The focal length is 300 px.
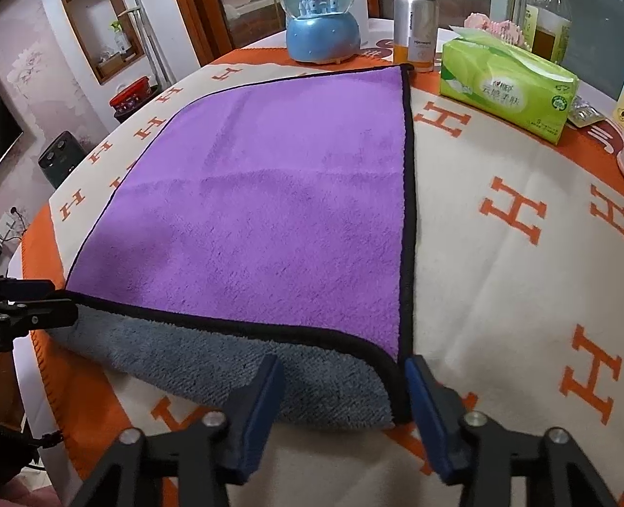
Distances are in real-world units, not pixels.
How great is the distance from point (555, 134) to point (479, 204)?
136 millimetres

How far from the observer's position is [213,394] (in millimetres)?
128

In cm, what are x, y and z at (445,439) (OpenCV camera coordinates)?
(3.5, 4.9, 6.2)

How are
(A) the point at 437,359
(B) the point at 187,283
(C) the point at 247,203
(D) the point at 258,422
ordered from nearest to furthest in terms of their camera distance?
(D) the point at 258,422 < (A) the point at 437,359 < (B) the point at 187,283 < (C) the point at 247,203

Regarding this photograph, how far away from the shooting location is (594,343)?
0.350 feet

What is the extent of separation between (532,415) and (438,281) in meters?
0.09

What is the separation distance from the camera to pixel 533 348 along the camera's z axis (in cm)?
11.7

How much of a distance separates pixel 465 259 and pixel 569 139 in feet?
0.73

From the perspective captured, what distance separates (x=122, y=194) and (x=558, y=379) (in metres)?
0.38

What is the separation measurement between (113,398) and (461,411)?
0.20 meters

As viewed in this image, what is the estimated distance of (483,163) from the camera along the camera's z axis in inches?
7.68

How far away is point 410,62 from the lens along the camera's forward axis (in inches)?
11.49

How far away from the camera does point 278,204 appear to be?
0.645ft

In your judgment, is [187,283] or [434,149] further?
[434,149]

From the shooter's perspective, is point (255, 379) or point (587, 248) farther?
point (587, 248)

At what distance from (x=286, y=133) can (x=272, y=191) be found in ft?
0.24

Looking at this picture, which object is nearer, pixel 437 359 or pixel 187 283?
pixel 437 359

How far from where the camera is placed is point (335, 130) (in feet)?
0.77

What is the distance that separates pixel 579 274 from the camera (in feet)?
0.43

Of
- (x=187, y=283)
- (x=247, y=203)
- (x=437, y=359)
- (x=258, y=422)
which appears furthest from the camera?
(x=247, y=203)

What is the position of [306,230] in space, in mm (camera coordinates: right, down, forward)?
(-4, -14, 180)

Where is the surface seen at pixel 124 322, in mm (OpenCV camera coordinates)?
(-121, 40, 158)

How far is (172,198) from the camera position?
227 mm
